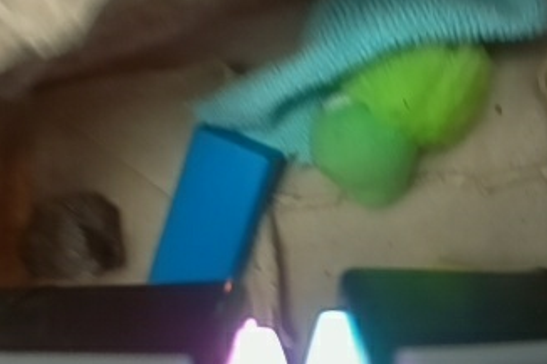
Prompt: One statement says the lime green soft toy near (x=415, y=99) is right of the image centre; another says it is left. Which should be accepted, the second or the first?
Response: the first

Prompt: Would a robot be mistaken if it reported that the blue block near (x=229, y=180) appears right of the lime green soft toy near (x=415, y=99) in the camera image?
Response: yes

